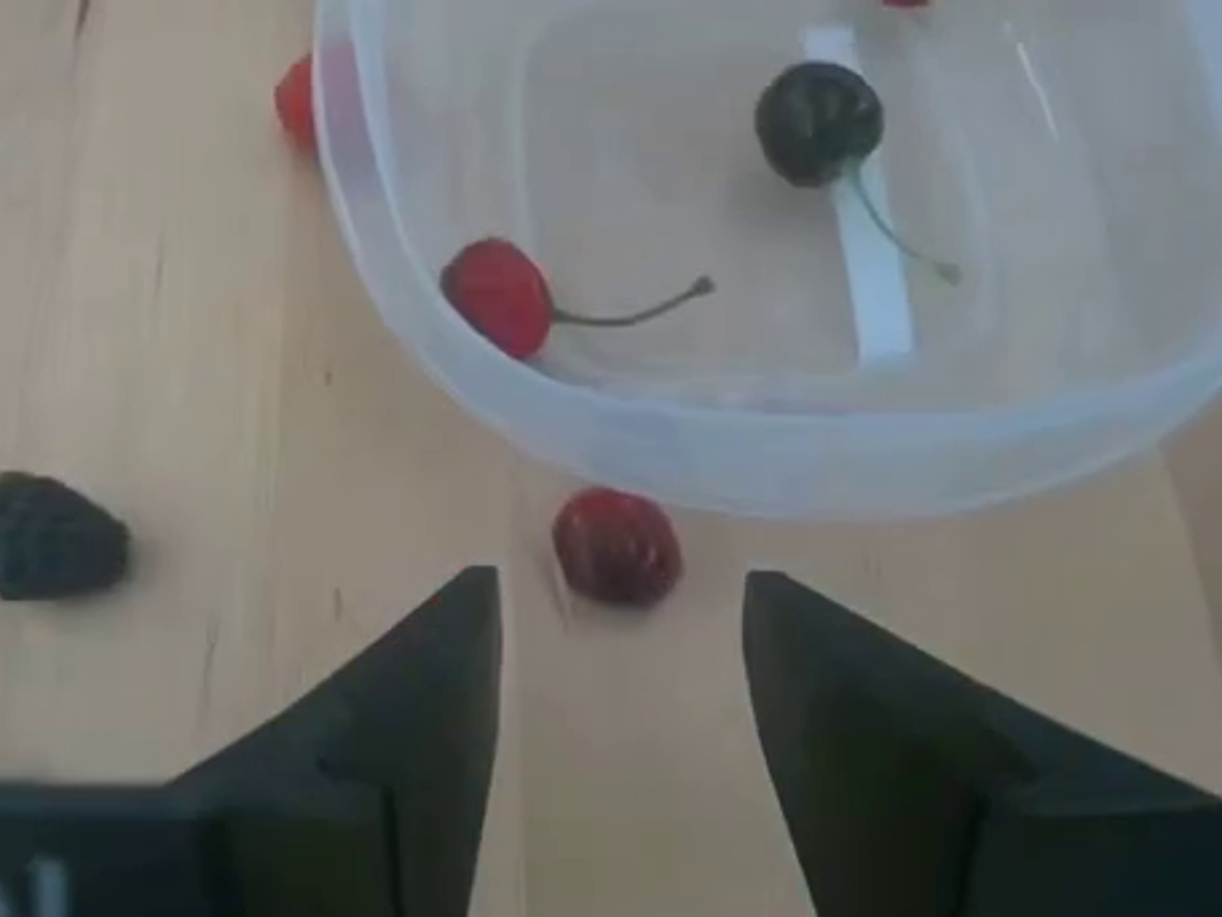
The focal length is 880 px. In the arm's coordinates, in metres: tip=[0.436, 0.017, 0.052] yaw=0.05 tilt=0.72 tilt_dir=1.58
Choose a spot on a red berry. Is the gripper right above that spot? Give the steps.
Red berry: pixel (617, 545)
Spot straight below the gripper: (597, 690)
Error right in the picture ≈ 0.002 m
Error up in the picture ≈ 0.024 m
Picture right, in the arm's axes = (cos(yaw), sin(yaw)) = (cos(0.05), sin(0.05)) = (0.999, 0.050)
Picture up, in the arm's axes = (-sin(yaw), cos(yaw)) = (-0.050, 0.999)
Move = error right * picture right + error up * picture up = 0.002 * (0.999, 0.050) + 0.024 * (-0.050, 0.999) = (0.001, 0.024) m
Target = tip + move = (0.436, 0.017) + (0.001, 0.024) = (0.437, 0.041) m
Length of the move = sqrt(0.001^2 + 0.024^2) = 0.024 m
Lined up (within 0.02 m)? 0.024 >= 0.02, so no
